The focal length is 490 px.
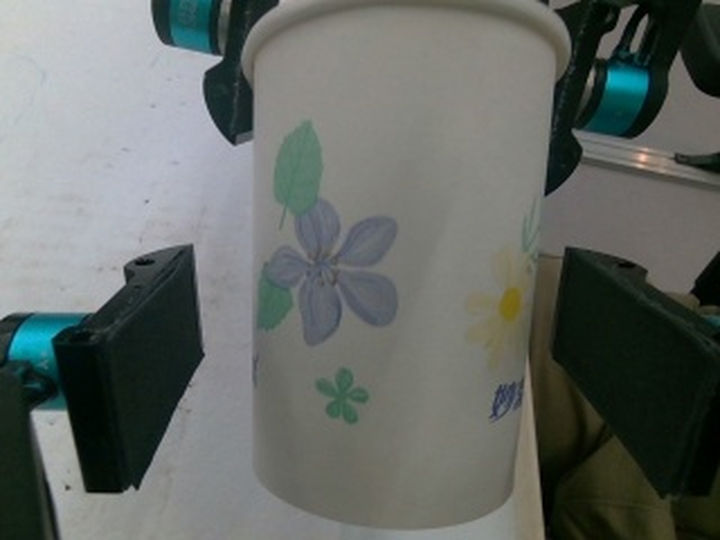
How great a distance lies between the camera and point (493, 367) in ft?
0.28

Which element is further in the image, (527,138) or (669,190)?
(669,190)

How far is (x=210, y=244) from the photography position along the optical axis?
10.11 inches

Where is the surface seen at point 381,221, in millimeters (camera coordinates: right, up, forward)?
(3, 8, 78)

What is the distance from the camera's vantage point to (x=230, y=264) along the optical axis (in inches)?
9.90

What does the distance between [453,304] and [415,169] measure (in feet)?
0.07

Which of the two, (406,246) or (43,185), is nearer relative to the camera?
(406,246)

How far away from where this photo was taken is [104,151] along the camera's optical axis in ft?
0.94

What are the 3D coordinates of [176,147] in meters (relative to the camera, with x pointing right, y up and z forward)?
(-0.112, 0.075, 0.292)

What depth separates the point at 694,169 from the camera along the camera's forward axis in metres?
1.13

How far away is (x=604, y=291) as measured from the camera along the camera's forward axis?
91mm

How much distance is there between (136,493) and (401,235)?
174 mm

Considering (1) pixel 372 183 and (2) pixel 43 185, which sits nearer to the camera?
(1) pixel 372 183

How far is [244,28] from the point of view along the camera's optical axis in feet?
0.33

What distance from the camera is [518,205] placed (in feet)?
0.28

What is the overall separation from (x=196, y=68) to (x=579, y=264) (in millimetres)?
318

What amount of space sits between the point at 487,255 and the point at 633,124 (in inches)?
2.12

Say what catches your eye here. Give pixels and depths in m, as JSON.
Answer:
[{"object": "cup", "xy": [397, 257], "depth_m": 0.079}]
